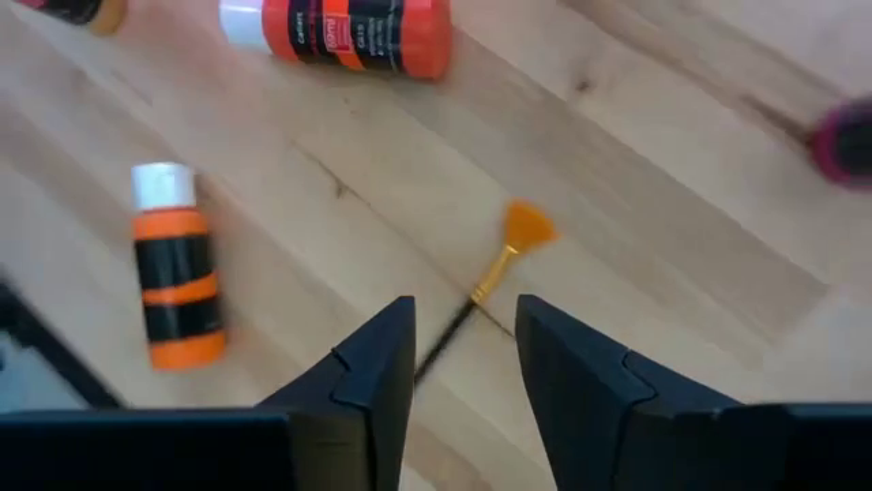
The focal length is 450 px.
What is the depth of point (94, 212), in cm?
25.6
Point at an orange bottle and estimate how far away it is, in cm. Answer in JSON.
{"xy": [170, 227], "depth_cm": 20.8}
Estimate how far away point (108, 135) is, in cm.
25.0
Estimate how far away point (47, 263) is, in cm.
26.9
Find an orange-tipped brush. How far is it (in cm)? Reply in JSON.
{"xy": [532, 231], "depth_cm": 19.3}
